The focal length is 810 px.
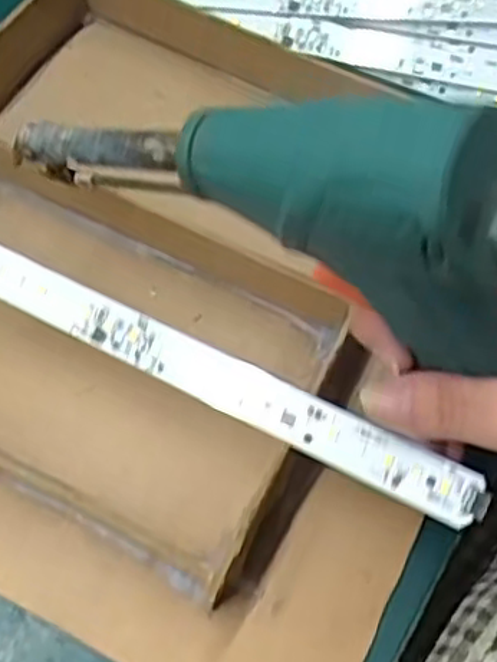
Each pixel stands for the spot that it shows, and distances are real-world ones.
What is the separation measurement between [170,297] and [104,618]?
0.417ft

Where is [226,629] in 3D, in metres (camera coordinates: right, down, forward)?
(-0.007, 0.103, 0.283)

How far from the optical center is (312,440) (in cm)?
27.5

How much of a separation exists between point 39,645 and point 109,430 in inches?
3.02

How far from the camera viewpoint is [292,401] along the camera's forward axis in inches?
10.94

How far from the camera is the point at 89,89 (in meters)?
0.399

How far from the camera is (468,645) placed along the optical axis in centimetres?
31.5

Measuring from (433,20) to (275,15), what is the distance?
80mm

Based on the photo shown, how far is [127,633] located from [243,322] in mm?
126

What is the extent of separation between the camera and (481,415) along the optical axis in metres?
0.239

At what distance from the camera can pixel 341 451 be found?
0.892 feet

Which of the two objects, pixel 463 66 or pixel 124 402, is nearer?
pixel 124 402

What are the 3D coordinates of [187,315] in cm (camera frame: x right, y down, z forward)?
(-2.5, -0.7, 34.0)

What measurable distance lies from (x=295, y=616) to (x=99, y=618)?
0.222 feet

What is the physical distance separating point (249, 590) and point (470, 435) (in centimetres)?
10.1

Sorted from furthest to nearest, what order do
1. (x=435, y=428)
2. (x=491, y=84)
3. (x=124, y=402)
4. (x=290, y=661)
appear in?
1. (x=491, y=84)
2. (x=124, y=402)
3. (x=290, y=661)
4. (x=435, y=428)

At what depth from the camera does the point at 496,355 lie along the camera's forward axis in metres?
0.241

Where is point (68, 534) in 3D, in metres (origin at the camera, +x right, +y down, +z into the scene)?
(-0.064, 0.073, 0.296)

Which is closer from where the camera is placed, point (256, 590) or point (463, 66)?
point (256, 590)

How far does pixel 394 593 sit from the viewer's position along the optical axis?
29.3cm

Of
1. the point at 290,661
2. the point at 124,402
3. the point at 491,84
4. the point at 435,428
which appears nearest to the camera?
the point at 435,428

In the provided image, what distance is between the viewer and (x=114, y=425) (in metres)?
0.308

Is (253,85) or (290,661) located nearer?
(290,661)
